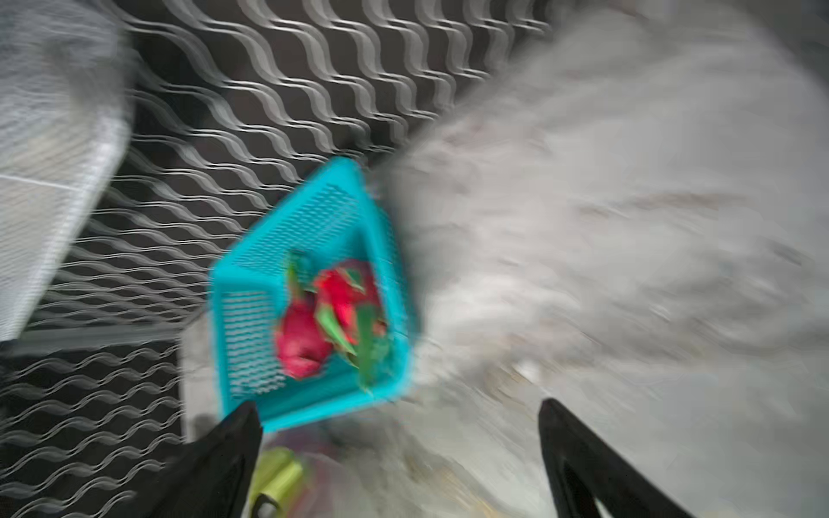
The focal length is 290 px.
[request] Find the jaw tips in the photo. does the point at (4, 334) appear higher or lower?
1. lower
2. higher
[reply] 2
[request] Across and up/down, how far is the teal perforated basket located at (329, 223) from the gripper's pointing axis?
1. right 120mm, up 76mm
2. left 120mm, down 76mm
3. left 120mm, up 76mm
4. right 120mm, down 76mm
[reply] 2
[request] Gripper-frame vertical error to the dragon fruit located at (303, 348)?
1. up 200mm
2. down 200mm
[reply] 2
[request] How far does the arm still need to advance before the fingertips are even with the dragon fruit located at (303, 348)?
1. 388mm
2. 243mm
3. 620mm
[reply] 2
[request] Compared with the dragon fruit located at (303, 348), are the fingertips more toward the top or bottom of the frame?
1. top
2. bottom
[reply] 2
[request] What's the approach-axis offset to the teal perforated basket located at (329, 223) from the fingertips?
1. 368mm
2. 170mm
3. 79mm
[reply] 1
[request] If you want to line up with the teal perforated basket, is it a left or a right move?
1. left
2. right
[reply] 1
